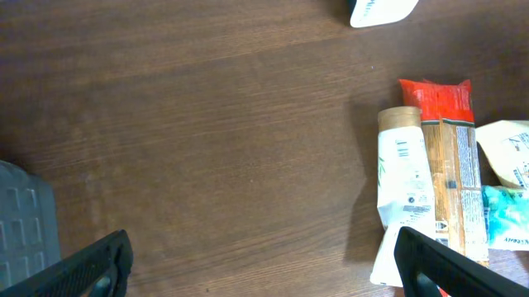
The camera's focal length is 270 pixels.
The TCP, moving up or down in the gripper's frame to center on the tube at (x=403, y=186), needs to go 105 millimetres down.
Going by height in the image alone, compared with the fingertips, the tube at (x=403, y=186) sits higher.
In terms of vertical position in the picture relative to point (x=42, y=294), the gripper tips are further up.
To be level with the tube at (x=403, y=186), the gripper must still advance 192 millimetres.
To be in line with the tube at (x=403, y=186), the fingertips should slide 162 millimetres right.
